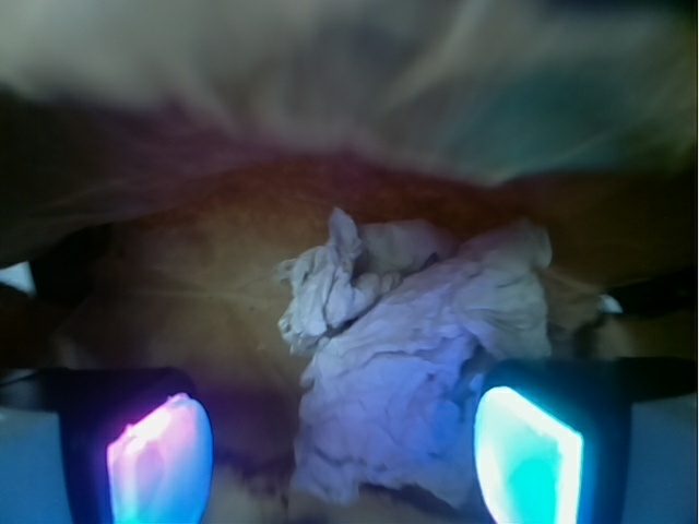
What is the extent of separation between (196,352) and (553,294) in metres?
0.100

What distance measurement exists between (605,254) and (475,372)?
4.1cm

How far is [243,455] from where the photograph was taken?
91 mm

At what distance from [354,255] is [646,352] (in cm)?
8.0

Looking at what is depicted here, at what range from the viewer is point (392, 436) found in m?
0.073

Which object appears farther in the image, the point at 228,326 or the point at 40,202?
the point at 228,326

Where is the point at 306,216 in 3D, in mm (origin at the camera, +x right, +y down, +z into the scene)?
(-7, -14, 98)

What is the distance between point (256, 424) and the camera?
94mm

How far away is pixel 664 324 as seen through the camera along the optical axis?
7.8 centimetres

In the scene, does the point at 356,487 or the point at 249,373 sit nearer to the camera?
the point at 356,487

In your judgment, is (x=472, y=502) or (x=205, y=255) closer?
(x=472, y=502)

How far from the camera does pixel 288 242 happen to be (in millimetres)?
102

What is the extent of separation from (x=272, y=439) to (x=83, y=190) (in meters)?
0.072

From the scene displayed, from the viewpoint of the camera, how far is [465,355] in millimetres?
69

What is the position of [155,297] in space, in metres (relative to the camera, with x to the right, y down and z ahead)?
(-0.053, 0.009, 0.106)

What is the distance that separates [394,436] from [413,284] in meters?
0.032

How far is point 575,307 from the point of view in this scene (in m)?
0.091

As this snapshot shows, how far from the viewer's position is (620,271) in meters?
0.079

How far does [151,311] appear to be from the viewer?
0.105m

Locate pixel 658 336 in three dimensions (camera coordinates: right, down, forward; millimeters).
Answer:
(80, 17, 81)

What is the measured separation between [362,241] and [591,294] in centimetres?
6.3
